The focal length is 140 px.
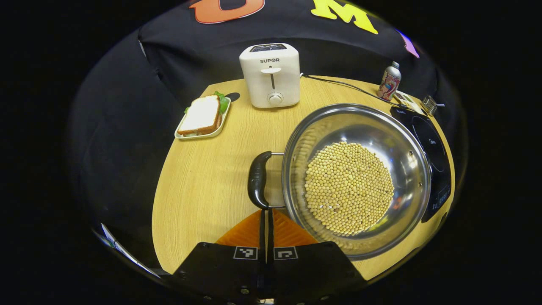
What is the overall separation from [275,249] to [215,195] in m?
0.174

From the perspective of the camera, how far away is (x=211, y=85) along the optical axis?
0.424 meters

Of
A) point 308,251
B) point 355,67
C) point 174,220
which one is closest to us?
point 308,251

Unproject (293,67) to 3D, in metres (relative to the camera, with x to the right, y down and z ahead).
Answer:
(0.045, -0.187, 0.204)

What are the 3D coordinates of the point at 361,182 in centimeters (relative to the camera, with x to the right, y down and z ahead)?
(15.5, 5.4, 18.6)

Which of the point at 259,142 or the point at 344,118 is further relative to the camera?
the point at 259,142

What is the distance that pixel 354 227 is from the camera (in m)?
0.148

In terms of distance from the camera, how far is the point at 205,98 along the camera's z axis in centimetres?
29.7

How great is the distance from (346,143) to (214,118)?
27.1cm

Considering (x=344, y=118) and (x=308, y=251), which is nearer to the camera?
(x=308, y=251)

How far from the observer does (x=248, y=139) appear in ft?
0.861

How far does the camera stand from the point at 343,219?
16.0cm

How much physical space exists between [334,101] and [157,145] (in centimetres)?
69.9

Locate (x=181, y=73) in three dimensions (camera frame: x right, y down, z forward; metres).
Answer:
(-0.380, -0.395, 0.392)

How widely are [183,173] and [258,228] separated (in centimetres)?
21.8

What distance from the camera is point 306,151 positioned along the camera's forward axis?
196 millimetres

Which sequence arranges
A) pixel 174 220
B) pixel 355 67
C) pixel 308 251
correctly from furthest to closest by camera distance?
pixel 355 67 → pixel 174 220 → pixel 308 251

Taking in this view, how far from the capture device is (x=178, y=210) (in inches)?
7.71

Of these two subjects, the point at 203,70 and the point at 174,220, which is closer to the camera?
the point at 174,220

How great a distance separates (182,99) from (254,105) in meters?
0.485

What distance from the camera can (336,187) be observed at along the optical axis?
18.8 centimetres

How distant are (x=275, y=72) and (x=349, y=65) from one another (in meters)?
0.441

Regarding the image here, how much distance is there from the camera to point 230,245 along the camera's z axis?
66mm
